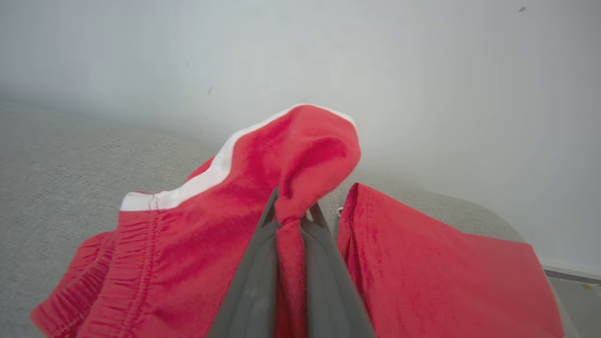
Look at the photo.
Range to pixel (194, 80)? 14.8 inches.
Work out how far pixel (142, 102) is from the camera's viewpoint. 16.5 inches.
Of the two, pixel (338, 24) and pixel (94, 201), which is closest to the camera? Pixel (94, 201).
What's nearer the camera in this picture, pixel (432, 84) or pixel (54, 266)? Pixel (54, 266).
